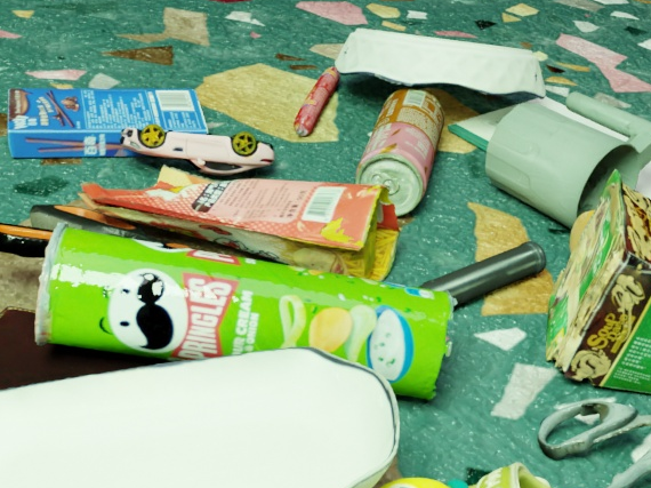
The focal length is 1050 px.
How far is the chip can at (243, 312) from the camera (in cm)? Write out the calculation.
Opposite edges: (39, 283), (448, 341)
True size across the line of sight ≈ 24.6 cm
Size in the image = √((448 - 39)² + (341 - 283)²) = 413 px
Depth = focal length × true size / size in the image = 1050 × 24.6 / 413 = 62.5 cm
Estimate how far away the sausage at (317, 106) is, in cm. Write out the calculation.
Opposite edges: (336, 68), (297, 135)
True size across the line of sight ≈ 7.4 cm
Size in the image = √((336 - 297)² + (135 - 68)²) = 78 px
Depth = focal length × true size / size in the image = 1050 × 7.4 / 78 = 99.6 cm
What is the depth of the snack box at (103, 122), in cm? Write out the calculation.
Opposite edges: (6, 122), (206, 122)
True size across the line of sight ≈ 16.9 cm
Size in the image = 206 - 6 = 200 px
Depth = focal length × true size / size in the image = 1050 × 16.9 / 200 = 88.7 cm
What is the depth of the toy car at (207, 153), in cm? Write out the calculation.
Opposite edges: (121, 143), (274, 155)
True size across the line of sight ≈ 12.4 cm
Size in the image = √((274 - 121)² + (155 - 143)²) = 153 px
Depth = focal length × true size / size in the image = 1050 × 12.4 / 153 = 85.1 cm
